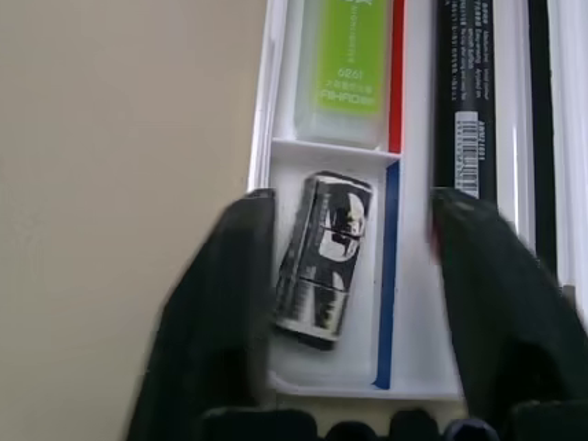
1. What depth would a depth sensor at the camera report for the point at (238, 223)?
Approximately 10.3 cm
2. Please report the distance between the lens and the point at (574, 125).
Approximately 16.1 cm
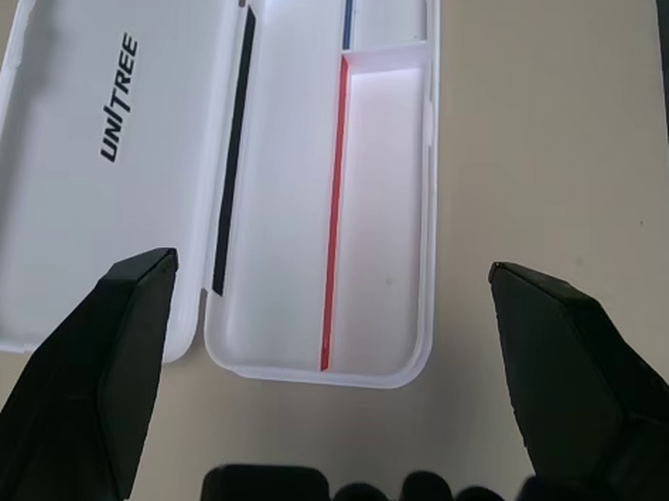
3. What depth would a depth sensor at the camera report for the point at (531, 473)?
Approximately 18.6 cm
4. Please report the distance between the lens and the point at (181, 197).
Approximately 22.8 cm
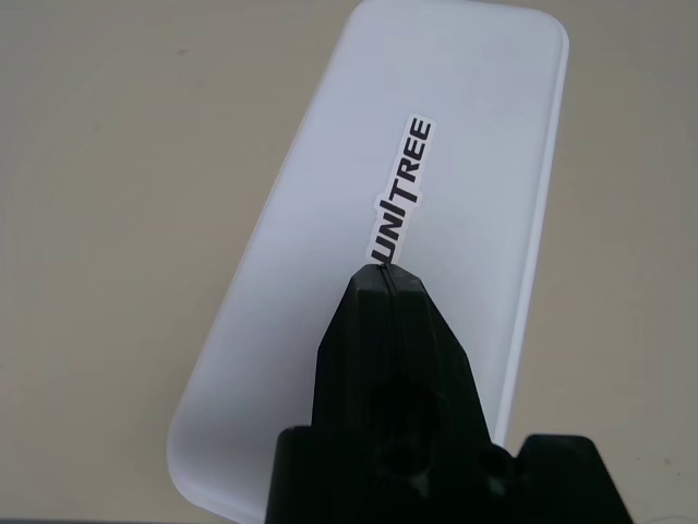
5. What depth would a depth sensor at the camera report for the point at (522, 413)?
Approximately 12.6 cm
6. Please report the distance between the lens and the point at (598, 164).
Approximately 15.6 cm
